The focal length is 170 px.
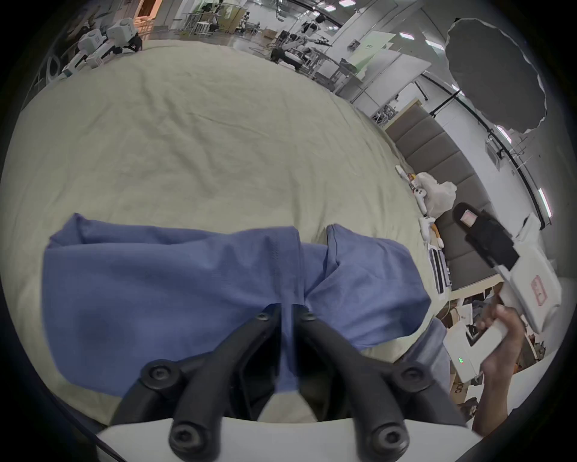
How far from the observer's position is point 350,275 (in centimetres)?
15.9

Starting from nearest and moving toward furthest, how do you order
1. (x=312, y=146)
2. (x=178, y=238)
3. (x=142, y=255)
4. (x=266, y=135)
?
1. (x=142, y=255)
2. (x=178, y=238)
3. (x=266, y=135)
4. (x=312, y=146)

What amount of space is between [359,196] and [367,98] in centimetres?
323.8

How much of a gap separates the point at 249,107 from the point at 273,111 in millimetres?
58

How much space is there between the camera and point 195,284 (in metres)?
0.108

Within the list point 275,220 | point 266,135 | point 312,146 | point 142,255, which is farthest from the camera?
point 312,146

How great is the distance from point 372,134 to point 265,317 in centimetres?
86.6

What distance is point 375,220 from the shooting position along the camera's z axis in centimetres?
30.7

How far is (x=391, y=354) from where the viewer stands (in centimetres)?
19.7

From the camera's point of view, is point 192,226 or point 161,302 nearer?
point 161,302

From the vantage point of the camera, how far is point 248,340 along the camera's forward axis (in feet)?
0.217

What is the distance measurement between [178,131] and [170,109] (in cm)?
6.4

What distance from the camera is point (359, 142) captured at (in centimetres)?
48.1

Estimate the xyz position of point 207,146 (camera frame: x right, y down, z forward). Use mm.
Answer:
(-98, -103, 176)

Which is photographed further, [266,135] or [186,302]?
[266,135]

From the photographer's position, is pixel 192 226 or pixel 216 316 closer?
pixel 216 316

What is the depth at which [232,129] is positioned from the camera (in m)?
0.209

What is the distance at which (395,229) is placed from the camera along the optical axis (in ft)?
1.151

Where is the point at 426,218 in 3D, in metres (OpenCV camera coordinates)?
(0.520, -0.049, 0.505)

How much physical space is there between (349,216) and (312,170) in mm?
95

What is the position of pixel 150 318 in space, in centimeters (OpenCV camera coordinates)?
(-9.9, 6.3, 8.5)

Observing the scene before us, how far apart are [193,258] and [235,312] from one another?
0.052 meters

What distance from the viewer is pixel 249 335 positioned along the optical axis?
70mm
